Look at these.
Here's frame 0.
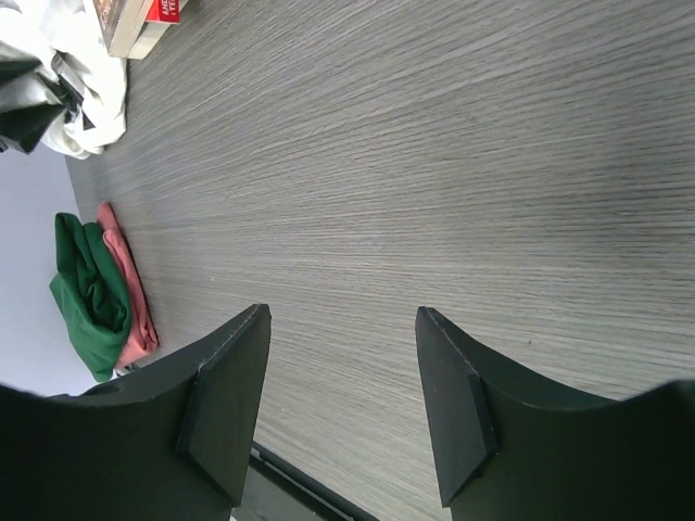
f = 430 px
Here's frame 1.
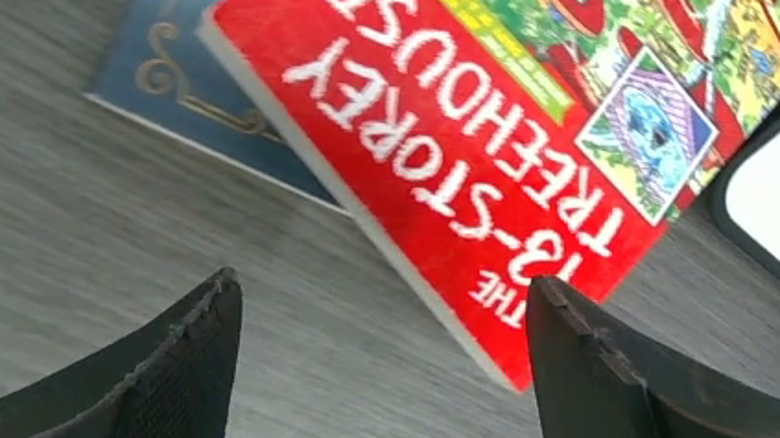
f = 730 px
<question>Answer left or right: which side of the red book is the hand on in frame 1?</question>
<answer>left</answer>
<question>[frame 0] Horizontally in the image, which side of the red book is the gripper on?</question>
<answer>right</answer>
